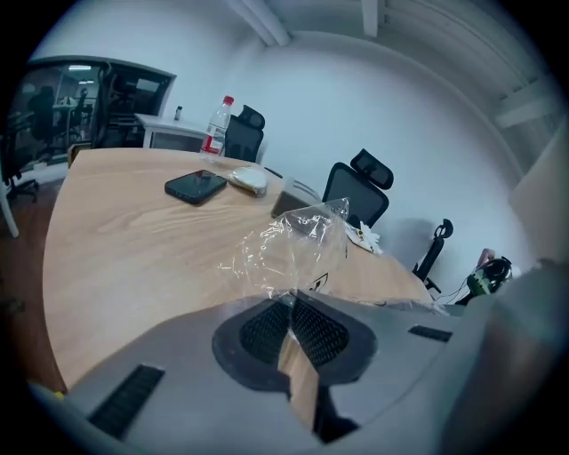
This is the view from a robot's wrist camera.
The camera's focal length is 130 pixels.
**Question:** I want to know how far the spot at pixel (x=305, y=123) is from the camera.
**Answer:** Maybe 127 cm.

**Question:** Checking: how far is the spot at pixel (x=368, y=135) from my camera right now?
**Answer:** It's 106 cm away.

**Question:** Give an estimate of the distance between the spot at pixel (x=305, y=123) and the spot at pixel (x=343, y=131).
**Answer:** It comes to 43 cm.

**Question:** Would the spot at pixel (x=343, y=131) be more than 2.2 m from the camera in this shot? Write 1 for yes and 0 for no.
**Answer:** 0

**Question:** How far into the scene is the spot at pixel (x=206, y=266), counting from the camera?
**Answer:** It's roughly 13 cm from the lens.

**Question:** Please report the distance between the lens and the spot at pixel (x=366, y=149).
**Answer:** Close to 111 cm.

